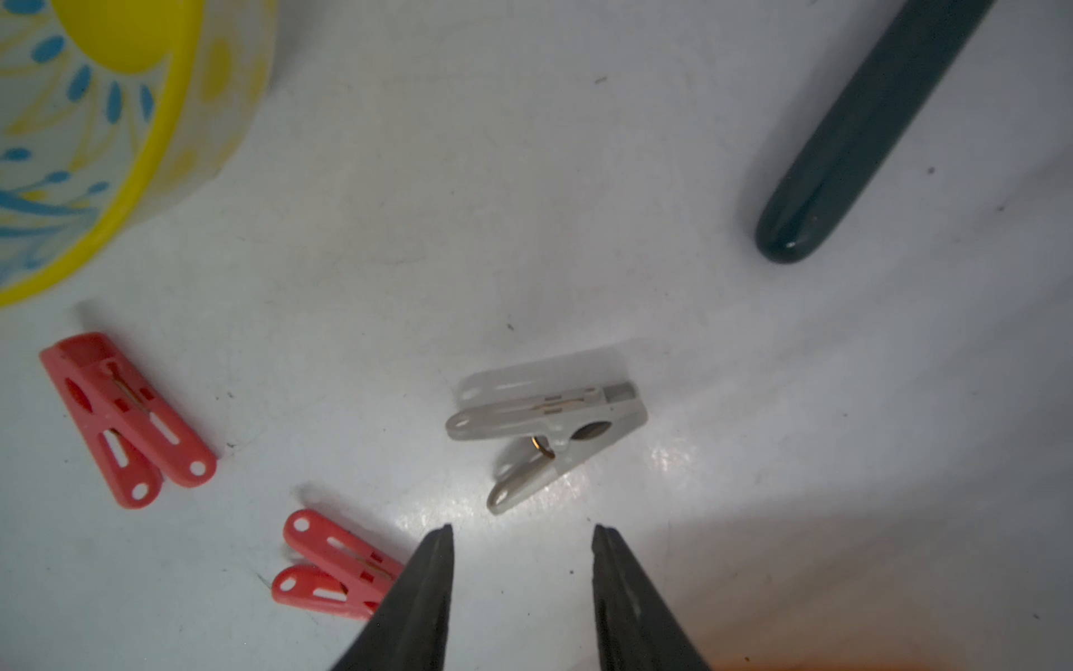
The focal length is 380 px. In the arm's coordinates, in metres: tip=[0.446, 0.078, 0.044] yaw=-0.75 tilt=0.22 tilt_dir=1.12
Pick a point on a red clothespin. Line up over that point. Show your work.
Red clothespin: at (344, 585)
Going straight down, the gripper lands at: (532, 487)
Error right in the picture ≈ -0.068 m
Error up in the picture ≈ -0.044 m
Picture right, in the arm's axes = (cos(yaw), sin(yaw)) = (cos(-0.75), sin(-0.75)) = (0.732, -0.682)
Picture up, in the arm's axes = (-sin(yaw), cos(yaw)) = (0.682, 0.732)
Move = error right * picture right + error up * picture up = -0.068 * (0.732, -0.682) + (-0.044) * (0.682, 0.732) = (-0.080, 0.014) m
Goal = tip + move = (0.446, 0.078) + (-0.080, 0.014) = (0.366, 0.092) m
Distance to move = sqrt((-0.080)^2 + 0.014^2) = 0.081 m
Lined up before the move (within 0.02 m)? 0.081 >= 0.02, so no
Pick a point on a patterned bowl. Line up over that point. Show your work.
Patterned bowl: at (132, 82)
Going straight down, the gripper lands at: (532, 487)
Error right in the picture ≈ -0.100 m
Error up in the picture ≈ 0.106 m
Picture right, in the arm's axes = (cos(yaw), sin(yaw)) = (cos(-0.75), sin(-0.75)) = (0.732, -0.682)
Picture up, in the arm's axes = (-sin(yaw), cos(yaw)) = (0.682, 0.732)
Move = error right * picture right + error up * picture up = -0.100 * (0.732, -0.682) + 0.106 * (0.682, 0.732) = (-0.001, 0.146) m
Goal = tip + move = (0.446, 0.078) + (-0.001, 0.146) = (0.445, 0.224) m
Distance to move = sqrt((-0.001)^2 + 0.146^2) = 0.146 m
Lined up before the move (within 0.02 m)? 0.146 >= 0.02, so no
